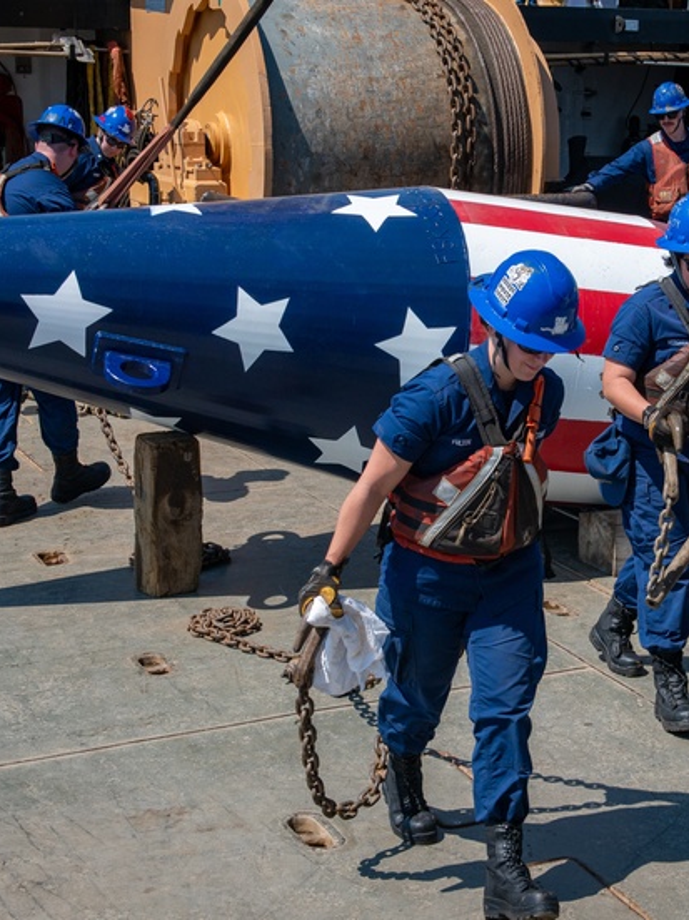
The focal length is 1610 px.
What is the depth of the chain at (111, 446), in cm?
725.6
